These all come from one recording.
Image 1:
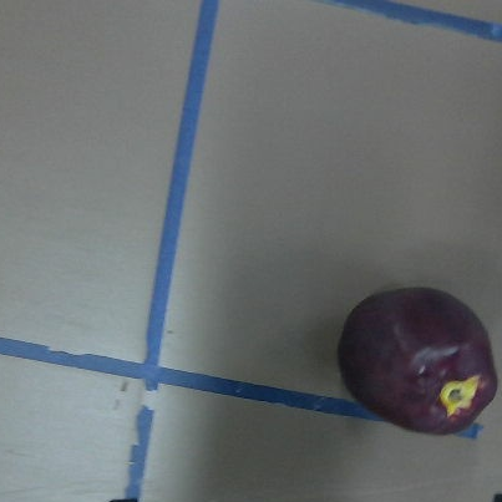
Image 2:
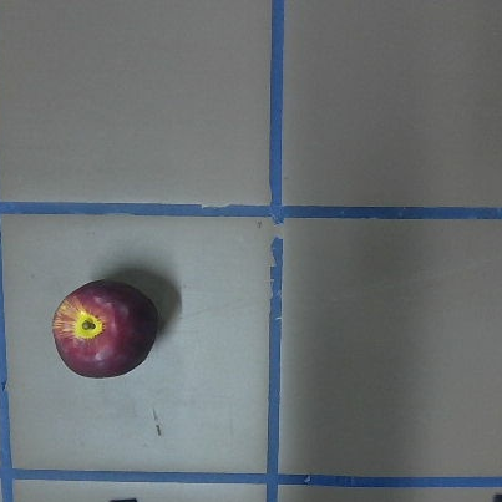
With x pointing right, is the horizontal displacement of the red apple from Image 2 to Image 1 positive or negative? positive
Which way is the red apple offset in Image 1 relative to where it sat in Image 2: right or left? right
